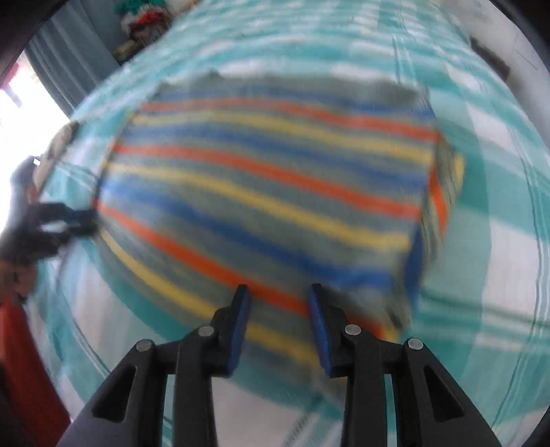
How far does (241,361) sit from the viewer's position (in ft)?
0.351

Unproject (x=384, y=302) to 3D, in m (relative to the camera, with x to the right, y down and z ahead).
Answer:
(0.059, 0.036, 0.103)

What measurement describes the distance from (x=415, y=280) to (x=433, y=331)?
0.036 metres

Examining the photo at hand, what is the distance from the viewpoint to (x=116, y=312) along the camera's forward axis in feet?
0.431

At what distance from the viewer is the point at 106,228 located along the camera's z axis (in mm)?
166

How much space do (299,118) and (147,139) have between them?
7.26 inches

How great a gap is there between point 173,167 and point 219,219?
8.2cm

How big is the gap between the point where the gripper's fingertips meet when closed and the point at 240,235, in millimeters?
45

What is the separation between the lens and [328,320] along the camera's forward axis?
85 millimetres

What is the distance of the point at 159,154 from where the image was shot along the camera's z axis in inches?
7.27

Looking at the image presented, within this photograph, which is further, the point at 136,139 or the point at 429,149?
the point at 136,139

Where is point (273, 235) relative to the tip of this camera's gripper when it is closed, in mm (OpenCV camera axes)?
(-4, -37, 2)

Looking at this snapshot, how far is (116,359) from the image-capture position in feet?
0.382

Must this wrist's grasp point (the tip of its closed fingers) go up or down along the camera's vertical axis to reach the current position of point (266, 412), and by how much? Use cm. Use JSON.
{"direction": "down", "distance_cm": 6.6}

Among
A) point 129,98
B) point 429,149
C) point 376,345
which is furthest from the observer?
point 129,98

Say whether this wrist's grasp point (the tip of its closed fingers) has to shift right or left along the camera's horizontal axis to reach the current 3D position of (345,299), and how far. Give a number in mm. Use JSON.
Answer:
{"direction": "right", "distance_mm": 36}

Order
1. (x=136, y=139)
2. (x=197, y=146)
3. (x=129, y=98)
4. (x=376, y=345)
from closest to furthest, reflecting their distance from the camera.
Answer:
(x=376, y=345), (x=197, y=146), (x=136, y=139), (x=129, y=98)

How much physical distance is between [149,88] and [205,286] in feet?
1.416

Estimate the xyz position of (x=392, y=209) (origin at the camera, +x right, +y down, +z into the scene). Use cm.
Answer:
(7.3, -1.7, 12.2)

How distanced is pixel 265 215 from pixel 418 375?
4.76 inches

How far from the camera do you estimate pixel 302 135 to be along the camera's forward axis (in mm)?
155

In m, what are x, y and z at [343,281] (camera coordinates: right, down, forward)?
(0.036, 0.025, 0.113)

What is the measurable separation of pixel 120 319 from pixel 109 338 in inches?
1.10

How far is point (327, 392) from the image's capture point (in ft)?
0.303

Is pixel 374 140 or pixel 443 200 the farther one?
pixel 374 140

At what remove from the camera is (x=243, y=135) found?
0.165m
